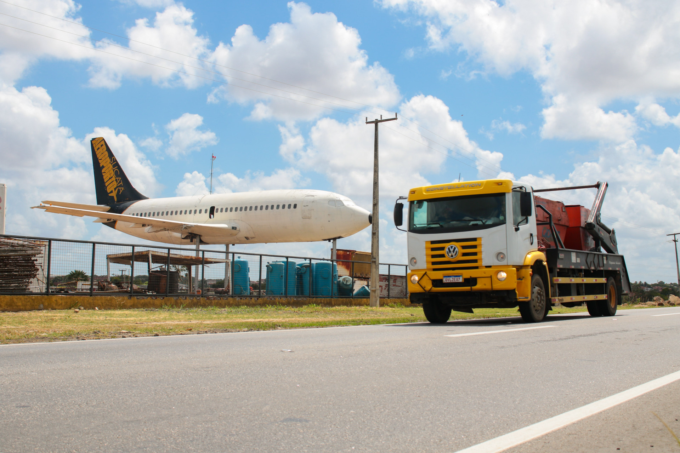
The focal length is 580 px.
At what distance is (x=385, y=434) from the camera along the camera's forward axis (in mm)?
3572

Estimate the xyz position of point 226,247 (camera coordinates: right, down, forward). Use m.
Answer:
(-6.42, 1.21, 32.78)

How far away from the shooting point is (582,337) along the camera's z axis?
30.5 feet

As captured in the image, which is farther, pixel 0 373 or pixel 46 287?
pixel 46 287

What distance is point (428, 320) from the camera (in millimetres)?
13547

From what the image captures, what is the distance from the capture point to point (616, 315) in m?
17.9

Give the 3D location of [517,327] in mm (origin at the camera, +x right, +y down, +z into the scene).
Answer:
(3451, 1965, 11258)

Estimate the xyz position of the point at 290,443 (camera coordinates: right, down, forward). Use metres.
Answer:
(-0.28, 1.26, 3.37)

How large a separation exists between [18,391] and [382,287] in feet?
74.7

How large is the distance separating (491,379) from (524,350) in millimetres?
2355

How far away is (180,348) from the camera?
7.41m

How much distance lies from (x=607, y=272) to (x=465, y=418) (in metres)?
15.0

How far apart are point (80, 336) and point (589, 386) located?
24.4 feet

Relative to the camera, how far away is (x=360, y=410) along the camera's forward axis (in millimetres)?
4141

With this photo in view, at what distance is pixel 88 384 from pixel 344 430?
8.29 ft

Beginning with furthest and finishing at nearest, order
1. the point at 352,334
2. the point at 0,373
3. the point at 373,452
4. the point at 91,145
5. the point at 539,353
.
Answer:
the point at 91,145
the point at 352,334
the point at 539,353
the point at 0,373
the point at 373,452

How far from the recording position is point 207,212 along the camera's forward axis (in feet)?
110

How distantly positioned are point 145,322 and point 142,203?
88.9 feet

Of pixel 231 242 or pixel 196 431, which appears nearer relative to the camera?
pixel 196 431

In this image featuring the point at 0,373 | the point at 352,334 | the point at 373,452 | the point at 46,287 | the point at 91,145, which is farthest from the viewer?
the point at 91,145

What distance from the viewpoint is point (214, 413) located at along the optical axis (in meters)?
3.99

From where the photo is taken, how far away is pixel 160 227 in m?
32.7
